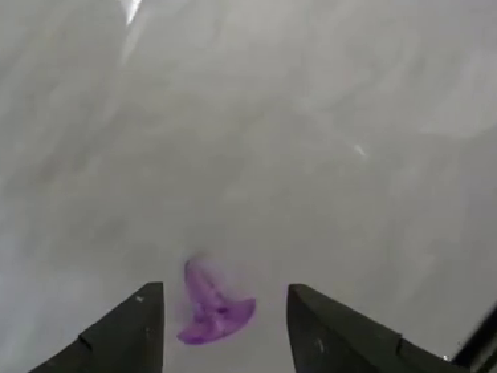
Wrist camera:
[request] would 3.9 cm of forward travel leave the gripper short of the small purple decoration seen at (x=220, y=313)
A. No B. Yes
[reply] A
